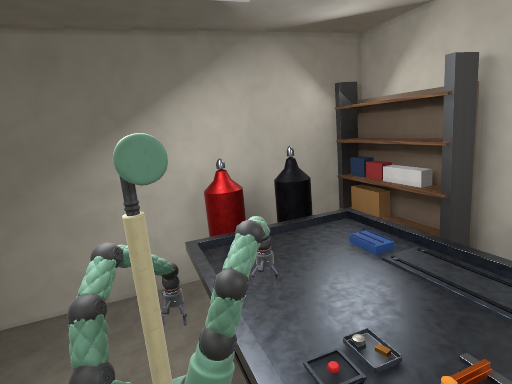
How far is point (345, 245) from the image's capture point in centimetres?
263.8

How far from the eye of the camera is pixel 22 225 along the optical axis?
3.307 m

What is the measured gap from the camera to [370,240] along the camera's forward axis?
2.513 meters

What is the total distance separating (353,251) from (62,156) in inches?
119.76

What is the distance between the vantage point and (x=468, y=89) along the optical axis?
2.875 metres

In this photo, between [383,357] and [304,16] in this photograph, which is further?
[304,16]

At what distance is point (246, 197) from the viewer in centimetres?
416.9

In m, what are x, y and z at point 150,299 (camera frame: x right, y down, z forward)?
(-0.273, 0.279, 0.823)

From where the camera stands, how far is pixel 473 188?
10.218ft

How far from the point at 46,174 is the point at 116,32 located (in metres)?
1.656

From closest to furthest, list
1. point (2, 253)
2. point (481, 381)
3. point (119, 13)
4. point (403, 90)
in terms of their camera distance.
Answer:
point (481, 381) → point (119, 13) → point (2, 253) → point (403, 90)

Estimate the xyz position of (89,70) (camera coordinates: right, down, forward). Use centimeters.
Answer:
(-173.0, -126.3, 330.0)

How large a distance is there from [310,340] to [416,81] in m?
3.333

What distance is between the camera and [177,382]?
1.060 metres

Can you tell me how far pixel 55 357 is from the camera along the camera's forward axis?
2.882 metres

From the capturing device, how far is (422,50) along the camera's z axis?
3543mm

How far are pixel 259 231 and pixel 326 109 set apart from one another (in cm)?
368.7

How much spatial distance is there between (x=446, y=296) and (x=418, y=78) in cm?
276.3

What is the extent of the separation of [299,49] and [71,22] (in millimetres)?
2568

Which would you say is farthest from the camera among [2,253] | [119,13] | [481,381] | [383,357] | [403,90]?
[403,90]

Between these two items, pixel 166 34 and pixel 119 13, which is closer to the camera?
pixel 119 13

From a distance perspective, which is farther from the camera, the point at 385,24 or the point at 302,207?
the point at 385,24

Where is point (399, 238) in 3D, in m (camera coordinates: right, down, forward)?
(1.211, 0.392, 2.679)
